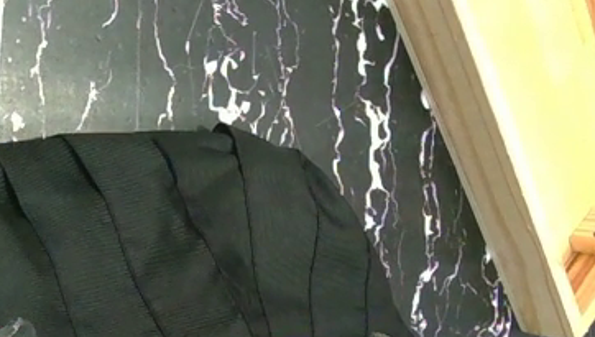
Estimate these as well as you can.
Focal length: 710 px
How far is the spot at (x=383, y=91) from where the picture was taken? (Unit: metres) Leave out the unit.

0.529

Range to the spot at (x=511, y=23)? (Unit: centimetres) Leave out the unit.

61.5

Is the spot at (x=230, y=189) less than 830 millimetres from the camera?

Yep

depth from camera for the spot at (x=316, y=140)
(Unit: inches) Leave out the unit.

19.2

